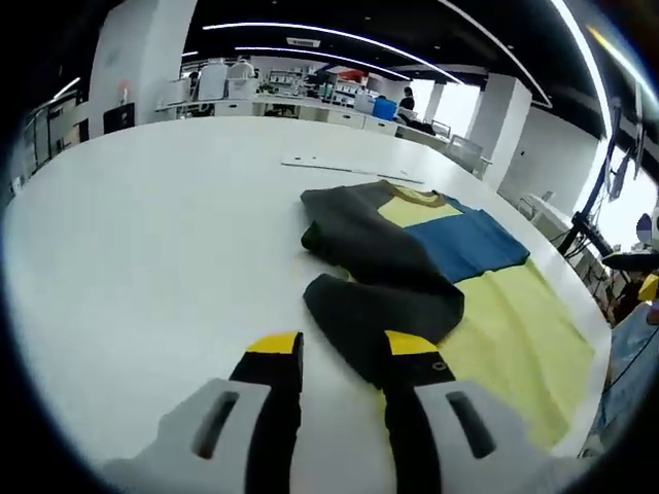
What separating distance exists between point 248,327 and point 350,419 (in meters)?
0.08

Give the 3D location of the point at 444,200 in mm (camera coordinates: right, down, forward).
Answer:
(192, -76, 362)

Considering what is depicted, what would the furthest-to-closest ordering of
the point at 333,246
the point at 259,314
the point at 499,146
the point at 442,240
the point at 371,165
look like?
1. the point at 499,146
2. the point at 371,165
3. the point at 442,240
4. the point at 333,246
5. the point at 259,314

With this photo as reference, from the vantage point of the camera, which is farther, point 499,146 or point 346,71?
point 346,71

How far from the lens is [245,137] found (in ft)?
1.48

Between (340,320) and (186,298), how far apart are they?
0.11 m

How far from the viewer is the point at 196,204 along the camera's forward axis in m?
0.20

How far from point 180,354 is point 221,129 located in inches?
24.78

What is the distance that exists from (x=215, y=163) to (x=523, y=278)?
515mm

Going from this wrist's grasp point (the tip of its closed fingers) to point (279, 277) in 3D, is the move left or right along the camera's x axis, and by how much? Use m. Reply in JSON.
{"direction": "left", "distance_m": 0.042}

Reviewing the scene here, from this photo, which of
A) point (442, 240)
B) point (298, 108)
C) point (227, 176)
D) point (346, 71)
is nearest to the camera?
point (442, 240)

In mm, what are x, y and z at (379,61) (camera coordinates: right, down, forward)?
(1242, -5600, 4949)

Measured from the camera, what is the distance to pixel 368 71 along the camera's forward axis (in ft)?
17.25

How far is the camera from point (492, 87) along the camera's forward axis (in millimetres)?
2752

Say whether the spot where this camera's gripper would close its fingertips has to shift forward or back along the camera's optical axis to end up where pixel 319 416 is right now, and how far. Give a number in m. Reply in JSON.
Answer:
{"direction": "back", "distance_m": 0.038}

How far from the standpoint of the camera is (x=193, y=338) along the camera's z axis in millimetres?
101

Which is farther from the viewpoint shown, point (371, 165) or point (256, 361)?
point (371, 165)

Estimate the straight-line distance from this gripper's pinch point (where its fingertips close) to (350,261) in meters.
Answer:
0.05

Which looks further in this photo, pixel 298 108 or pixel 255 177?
pixel 298 108

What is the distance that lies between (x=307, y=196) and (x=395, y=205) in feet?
0.43

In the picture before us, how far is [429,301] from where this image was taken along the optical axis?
14.1 centimetres

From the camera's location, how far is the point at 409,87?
13.545 feet

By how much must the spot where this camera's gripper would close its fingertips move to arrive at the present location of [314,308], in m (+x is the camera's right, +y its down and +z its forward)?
(-0.014, -0.007, 0.012)

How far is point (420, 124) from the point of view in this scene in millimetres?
2379

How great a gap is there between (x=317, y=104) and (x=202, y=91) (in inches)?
50.71

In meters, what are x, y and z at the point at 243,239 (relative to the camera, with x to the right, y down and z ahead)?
(-0.085, -0.002, 0.180)

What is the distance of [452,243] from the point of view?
0.24 meters
